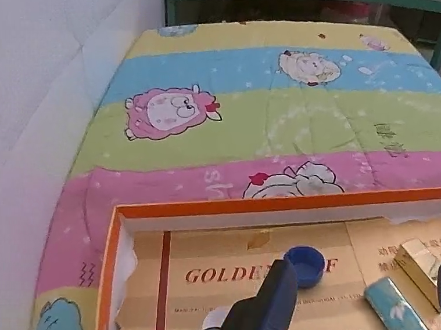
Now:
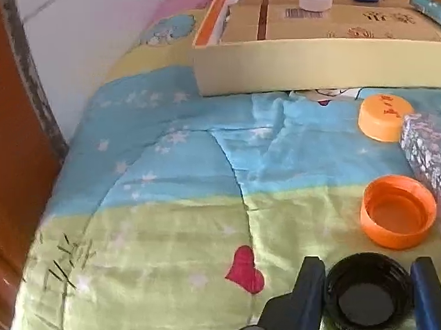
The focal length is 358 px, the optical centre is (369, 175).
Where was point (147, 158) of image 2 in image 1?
out of view
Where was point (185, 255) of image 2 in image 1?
out of view
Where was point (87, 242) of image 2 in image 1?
out of view
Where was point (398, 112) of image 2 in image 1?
out of view
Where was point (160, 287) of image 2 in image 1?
out of view
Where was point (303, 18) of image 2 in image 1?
out of view
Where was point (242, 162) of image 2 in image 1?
out of view
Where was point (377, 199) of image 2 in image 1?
out of view
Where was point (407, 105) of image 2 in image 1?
out of view
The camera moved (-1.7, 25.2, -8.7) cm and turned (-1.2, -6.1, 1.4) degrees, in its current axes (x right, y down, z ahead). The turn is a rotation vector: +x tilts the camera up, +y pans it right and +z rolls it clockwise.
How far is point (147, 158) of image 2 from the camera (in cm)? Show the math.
Same point in image 1: out of view, so can't triangulate
Estimated depth ≈ 15.5 cm
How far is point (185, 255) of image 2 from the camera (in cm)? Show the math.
Same point in image 1: out of view, so can't triangulate
Estimated depth ≈ 12.2 cm
